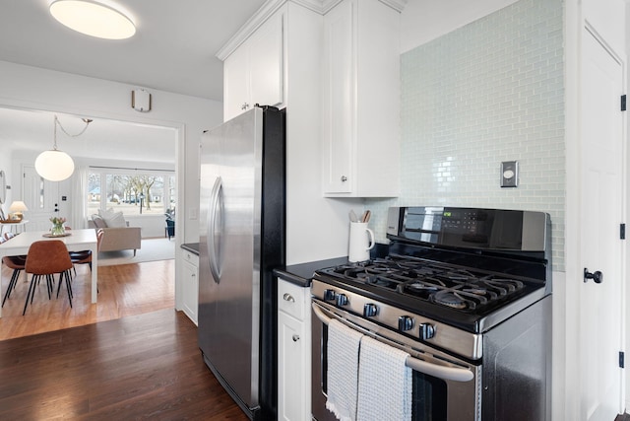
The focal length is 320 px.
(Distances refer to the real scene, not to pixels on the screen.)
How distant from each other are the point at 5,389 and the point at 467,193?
3059 mm

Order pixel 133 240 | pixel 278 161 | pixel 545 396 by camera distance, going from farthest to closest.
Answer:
pixel 133 240 → pixel 278 161 → pixel 545 396

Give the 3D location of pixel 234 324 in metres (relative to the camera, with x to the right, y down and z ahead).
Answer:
(-0.47, 0.66, 1.88)

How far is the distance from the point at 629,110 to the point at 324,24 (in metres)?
1.78

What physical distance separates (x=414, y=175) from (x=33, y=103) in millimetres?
3264

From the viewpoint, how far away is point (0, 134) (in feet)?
19.9

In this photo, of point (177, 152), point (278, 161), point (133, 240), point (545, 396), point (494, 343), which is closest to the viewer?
point (494, 343)

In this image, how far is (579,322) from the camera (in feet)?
4.44

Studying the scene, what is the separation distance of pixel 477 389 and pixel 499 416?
20 centimetres

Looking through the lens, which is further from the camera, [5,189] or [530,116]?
[5,189]

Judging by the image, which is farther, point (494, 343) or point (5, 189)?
point (5, 189)

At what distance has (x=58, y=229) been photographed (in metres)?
4.37

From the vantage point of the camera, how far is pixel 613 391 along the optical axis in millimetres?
1768

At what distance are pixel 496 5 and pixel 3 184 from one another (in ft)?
30.1

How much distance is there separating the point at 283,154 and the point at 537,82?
125 centimetres

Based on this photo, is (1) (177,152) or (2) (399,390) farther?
(1) (177,152)

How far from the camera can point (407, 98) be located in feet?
6.50

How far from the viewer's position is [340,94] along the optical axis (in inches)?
73.6

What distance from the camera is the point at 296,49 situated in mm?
1893

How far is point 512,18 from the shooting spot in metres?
1.50

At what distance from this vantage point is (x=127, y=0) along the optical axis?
193 centimetres

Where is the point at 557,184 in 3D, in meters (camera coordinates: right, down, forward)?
(1.02, -0.11, 1.36)

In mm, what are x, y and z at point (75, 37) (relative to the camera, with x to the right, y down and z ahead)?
(-1753, -1260, 2367)
